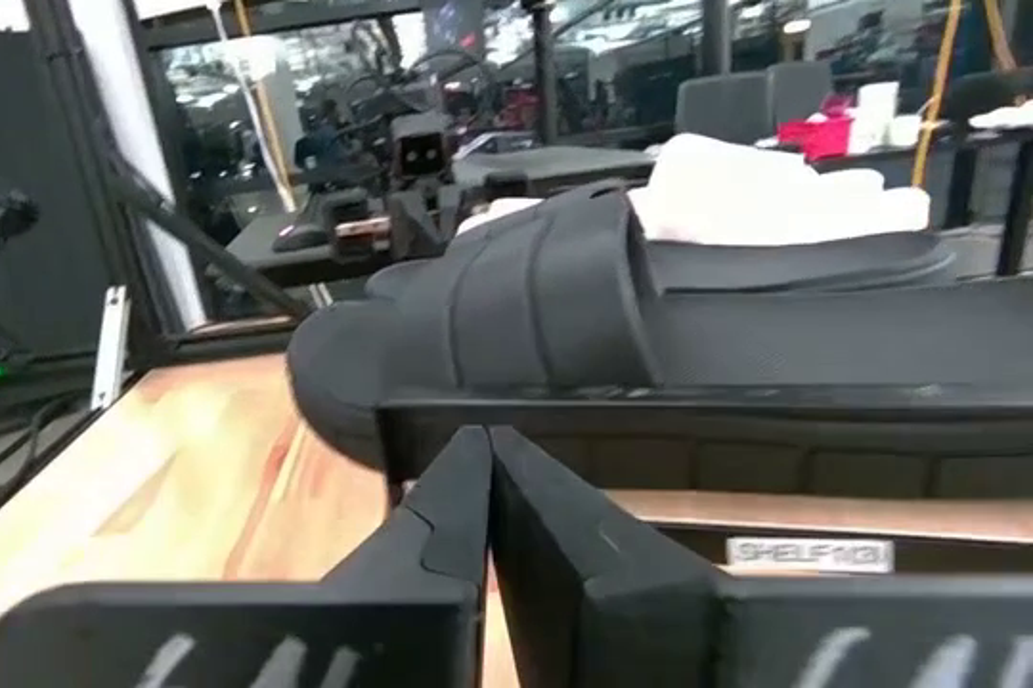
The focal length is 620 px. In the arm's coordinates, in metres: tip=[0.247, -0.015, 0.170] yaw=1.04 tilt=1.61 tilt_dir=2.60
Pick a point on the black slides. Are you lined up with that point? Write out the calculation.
Black slides: pixel (574, 308)
Where the gripper would land, going straight down: (502, 556)
Offset right in the image ~ 0.026 m
Offset up in the image ~ 0.054 m
Image right, in the arm's axes = (cos(yaw), sin(yaw)) = (cos(1.04), sin(1.04)) = (0.506, 0.862)
Image up, in the arm's axes = (-sin(yaw), cos(yaw)) = (-0.862, 0.506)
Move = offset right * image right + offset up * image up = 0.026 * (0.506, 0.862) + 0.054 * (-0.862, 0.506) = (-0.033, 0.050) m
Goal = tip + move = (0.247, -0.015) + (-0.033, 0.050) = (0.214, 0.035) m
Distance to move = sqrt((-0.033)**2 + 0.050**2) = 0.060 m
Lined up (within 0.02 m)? 0.060 >= 0.02, so no
